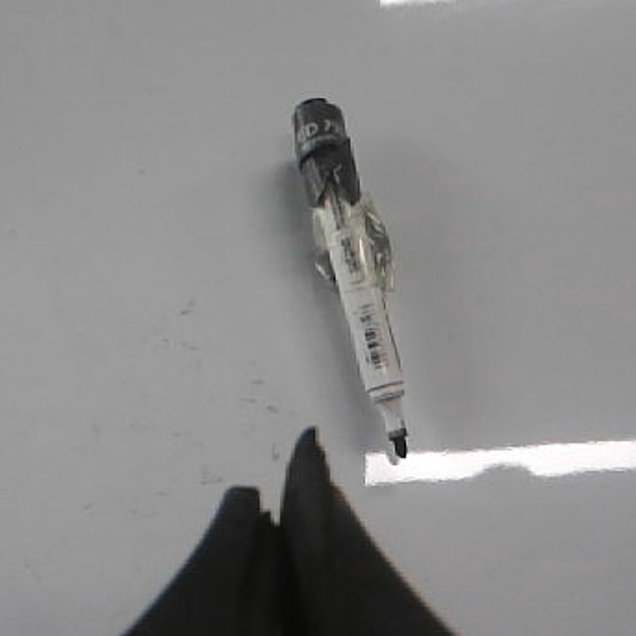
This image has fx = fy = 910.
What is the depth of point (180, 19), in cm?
37.7
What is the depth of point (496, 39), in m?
0.372
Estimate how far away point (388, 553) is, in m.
0.332
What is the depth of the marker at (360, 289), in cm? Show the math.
Physical size ≈ 12.2 cm
Edge pixels: (324, 100), (390, 441)
Size in pixels = √((390 − 324)² + (441 − 100)²) = 347 px
Distance = focal length × physical size ÷ size in pixels = 910 × 12.2 ÷ 347 = 32.0 cm
